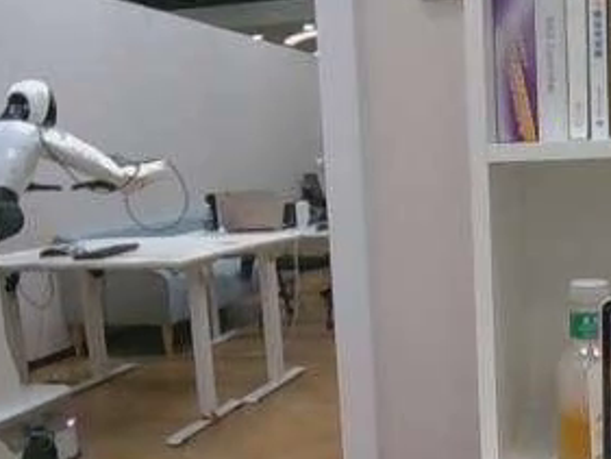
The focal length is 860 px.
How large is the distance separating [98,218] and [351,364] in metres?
3.963

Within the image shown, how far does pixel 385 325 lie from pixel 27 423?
2223 mm

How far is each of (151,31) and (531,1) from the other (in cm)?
515.9

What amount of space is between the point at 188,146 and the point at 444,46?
5.015 meters

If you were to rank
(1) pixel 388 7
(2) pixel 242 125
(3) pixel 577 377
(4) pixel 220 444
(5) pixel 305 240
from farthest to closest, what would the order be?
(2) pixel 242 125
(5) pixel 305 240
(4) pixel 220 444
(1) pixel 388 7
(3) pixel 577 377

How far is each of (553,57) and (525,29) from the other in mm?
41

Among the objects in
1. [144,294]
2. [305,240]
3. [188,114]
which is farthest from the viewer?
[188,114]

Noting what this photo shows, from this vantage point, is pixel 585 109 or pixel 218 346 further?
pixel 218 346

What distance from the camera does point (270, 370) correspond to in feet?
13.347

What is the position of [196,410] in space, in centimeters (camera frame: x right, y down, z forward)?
(-46.8, 79.0, 378.2)

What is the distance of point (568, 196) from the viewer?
1.032 m

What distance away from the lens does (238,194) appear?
492.0 centimetres

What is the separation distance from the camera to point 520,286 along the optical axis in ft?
3.347

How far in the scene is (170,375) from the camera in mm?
4388

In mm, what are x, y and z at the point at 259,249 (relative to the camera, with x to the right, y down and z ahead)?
(-197, 91, 3924)

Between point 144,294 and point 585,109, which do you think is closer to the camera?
point 585,109

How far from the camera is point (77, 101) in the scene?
5.119m

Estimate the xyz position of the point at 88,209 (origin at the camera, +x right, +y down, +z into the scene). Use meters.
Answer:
(-1.161, -0.097, 4.865)

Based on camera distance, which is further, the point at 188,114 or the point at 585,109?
the point at 188,114

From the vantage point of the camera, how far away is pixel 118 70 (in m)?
5.450

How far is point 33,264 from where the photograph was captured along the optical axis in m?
3.661

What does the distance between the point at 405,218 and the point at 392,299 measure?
0.110m

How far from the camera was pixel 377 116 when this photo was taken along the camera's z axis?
112.6 cm
